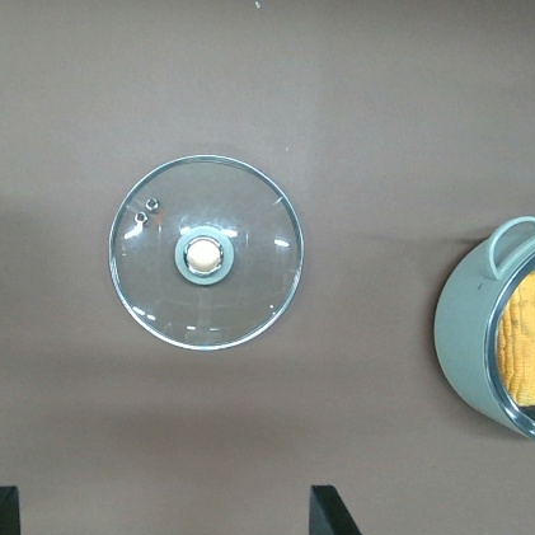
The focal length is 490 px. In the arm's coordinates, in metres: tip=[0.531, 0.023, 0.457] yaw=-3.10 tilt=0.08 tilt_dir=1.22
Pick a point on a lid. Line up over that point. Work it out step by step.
Lid: at (206, 247)
Going straight down, the gripper lands at: (200, 300)
Error right in the image ~ 0.009 m
Error up in the image ~ 0.069 m
Image right, in the arm's axes = (cos(yaw), sin(yaw)) = (cos(-3.10), sin(-3.10)) = (-0.999, -0.042)
Image up, in the arm's axes = (-sin(yaw), cos(yaw)) = (0.042, -0.999)
Move = error right * image right + error up * image up = 0.009 * (-0.999, -0.042) + 0.069 * (0.042, -0.999) = (-0.006, -0.069) m
Goal = tip + move = (0.531, 0.023) + (-0.006, -0.069) = (0.525, -0.046) m
Distance to move = sqrt((-0.006)**2 + (-0.069)**2) = 0.069 m
Lined up before moving (within 0.02 m)? 0.069 >= 0.02, so no
